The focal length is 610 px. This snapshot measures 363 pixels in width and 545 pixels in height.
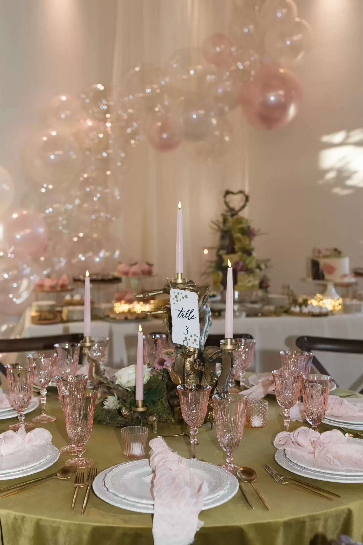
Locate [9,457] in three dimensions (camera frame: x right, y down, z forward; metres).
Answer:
(-0.43, 0.46, 1.52)

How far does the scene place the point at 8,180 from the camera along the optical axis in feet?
16.1

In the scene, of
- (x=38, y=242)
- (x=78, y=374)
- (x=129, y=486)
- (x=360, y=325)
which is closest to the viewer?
(x=129, y=486)

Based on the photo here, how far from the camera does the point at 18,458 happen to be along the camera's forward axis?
4.93 feet

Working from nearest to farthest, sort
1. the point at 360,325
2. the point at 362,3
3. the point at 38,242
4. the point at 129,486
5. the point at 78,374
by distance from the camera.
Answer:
the point at 129,486
the point at 78,374
the point at 360,325
the point at 38,242
the point at 362,3

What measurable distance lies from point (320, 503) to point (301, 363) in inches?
21.8

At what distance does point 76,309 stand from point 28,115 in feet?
8.63

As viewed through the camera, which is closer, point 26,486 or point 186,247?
point 26,486

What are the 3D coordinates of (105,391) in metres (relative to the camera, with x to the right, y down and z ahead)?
(-0.23, 0.37, 1.88)

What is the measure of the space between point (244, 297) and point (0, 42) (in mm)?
3260

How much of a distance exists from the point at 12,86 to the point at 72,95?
0.59m

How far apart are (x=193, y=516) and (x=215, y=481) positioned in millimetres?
187

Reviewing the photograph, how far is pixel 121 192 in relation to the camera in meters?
5.46

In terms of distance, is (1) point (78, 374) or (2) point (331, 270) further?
(2) point (331, 270)

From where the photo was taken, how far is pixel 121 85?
508cm

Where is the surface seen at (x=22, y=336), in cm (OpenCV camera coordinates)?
(-105, 42, 402)

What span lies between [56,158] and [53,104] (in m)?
0.56

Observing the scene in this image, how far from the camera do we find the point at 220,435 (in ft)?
4.71

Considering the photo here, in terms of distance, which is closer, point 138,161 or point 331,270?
point 331,270

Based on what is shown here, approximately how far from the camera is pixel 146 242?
5.52 meters

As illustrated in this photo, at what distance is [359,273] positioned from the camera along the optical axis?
4546 mm

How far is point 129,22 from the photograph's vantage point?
533cm

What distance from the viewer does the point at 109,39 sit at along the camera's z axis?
20.3ft
